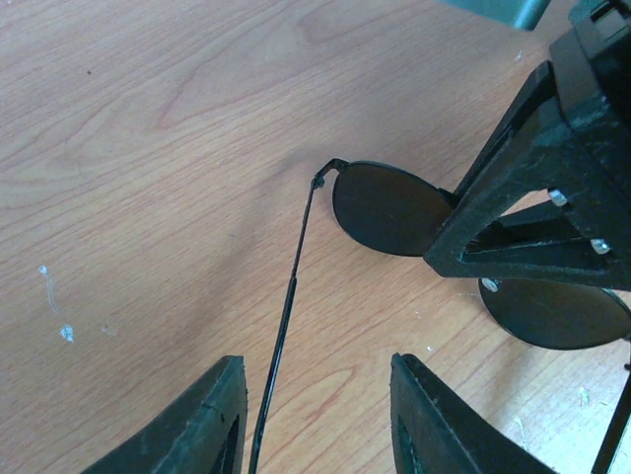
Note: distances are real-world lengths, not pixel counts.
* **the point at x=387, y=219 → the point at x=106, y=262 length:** 5.4 inches
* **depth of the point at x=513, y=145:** 4.5 inches
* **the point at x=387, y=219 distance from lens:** 6.9 inches
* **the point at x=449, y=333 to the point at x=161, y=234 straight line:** 5.9 inches
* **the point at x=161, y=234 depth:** 7.7 inches
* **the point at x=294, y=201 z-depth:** 8.1 inches
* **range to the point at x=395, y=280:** 7.6 inches
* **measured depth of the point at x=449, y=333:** 7.3 inches
